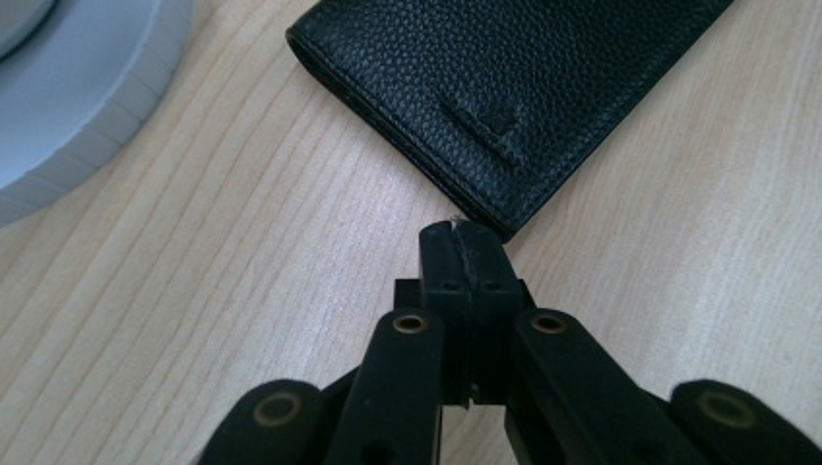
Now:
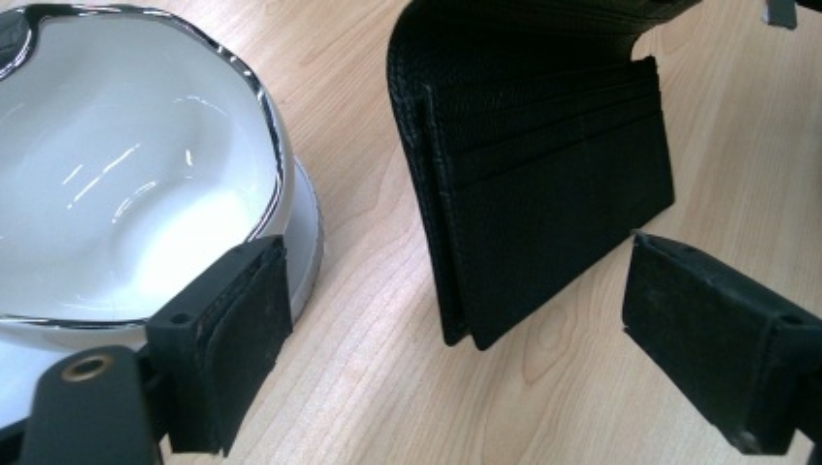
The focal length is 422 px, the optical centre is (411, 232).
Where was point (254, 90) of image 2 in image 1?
out of view
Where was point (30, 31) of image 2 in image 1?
out of view
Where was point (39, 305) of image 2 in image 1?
out of view
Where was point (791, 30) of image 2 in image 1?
out of view
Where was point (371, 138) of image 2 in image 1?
out of view
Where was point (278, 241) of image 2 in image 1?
on the gripper
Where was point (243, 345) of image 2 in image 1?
on the gripper
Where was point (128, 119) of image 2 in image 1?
out of view
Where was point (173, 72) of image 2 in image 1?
out of view
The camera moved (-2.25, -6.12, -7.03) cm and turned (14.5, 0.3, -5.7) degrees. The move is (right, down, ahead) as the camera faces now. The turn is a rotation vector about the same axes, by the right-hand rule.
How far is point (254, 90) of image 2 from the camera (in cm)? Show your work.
Same point in image 1: out of view, so can't triangulate
Estimated depth: about 17.0 cm
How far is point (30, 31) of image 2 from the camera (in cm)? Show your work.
Same point in image 1: out of view, so can't triangulate
Estimated depth: about 14.0 cm
